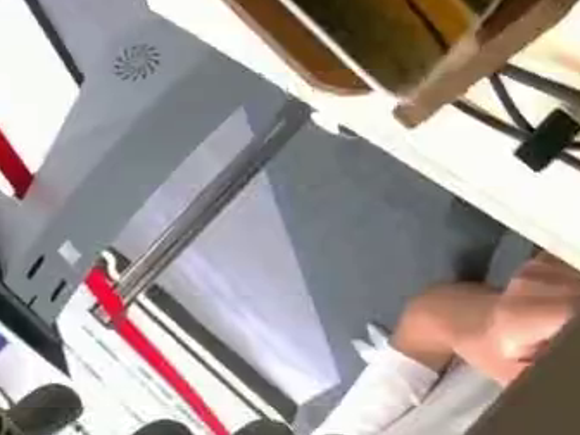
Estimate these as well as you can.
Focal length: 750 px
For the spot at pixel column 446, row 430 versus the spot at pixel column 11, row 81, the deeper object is the spot at pixel column 11, row 81.
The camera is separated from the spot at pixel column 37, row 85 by 3.7 m.
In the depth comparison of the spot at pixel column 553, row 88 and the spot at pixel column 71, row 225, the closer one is the spot at pixel column 553, row 88.
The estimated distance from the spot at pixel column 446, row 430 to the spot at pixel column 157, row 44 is 1.0 m.
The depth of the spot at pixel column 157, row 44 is 1.5 m.
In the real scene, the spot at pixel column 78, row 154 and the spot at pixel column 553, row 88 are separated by 1.2 m, point to point.
